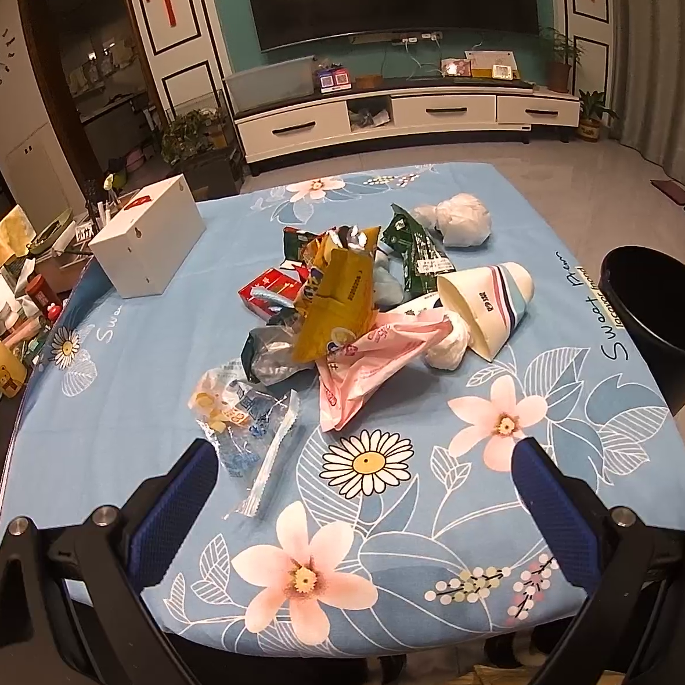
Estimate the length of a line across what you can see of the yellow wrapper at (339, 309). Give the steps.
True span: about 4.5 cm
Edges: (311, 302), (373, 317)
Span in pixels = sqrt((373 - 311)^2 + (317 - 302)^2) = 64 px
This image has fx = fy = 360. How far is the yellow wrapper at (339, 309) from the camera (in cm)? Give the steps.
Distance from the camera = focal length * true span / span in pixels = 360 * 4.5 / 64 = 25.3 cm
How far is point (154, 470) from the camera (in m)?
0.29
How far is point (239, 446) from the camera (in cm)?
28.4
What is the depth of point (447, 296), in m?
0.33
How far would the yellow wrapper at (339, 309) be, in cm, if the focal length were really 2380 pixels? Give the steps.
Distance from the camera = focal length * true span / span in pixels = 2380 * 4.5 / 64 = 167.3 cm
